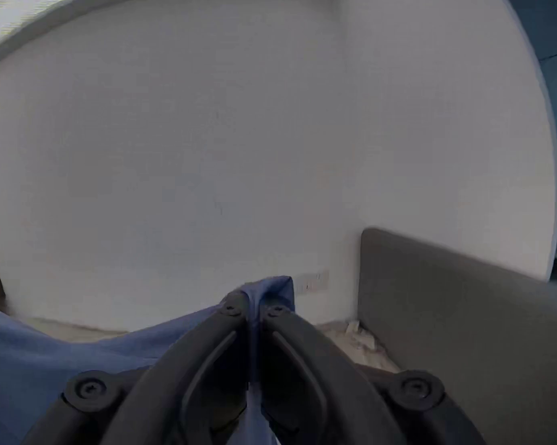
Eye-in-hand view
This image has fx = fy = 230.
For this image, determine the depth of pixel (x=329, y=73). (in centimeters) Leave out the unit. 91.8
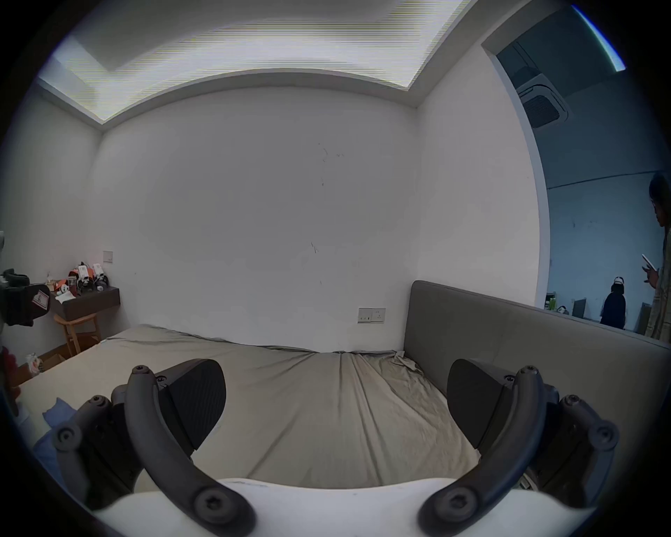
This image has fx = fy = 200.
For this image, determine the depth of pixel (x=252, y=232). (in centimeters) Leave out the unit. 110.1
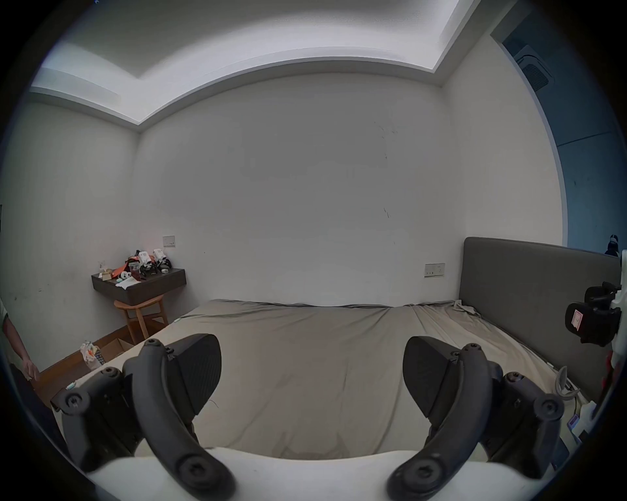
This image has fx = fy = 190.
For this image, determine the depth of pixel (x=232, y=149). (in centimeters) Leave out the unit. 119.9
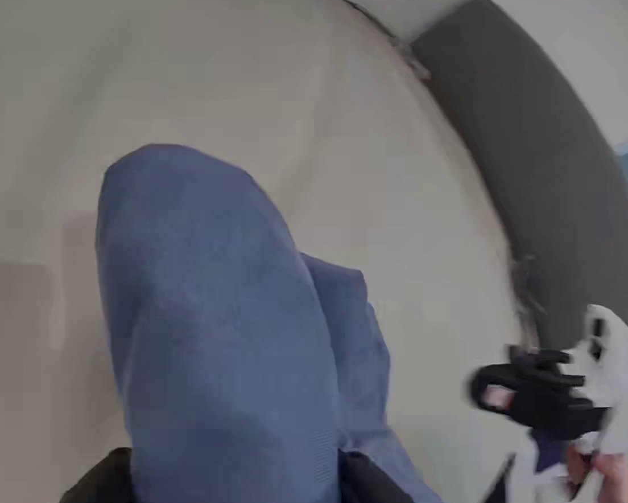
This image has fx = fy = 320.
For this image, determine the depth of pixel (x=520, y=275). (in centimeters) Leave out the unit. 79.7
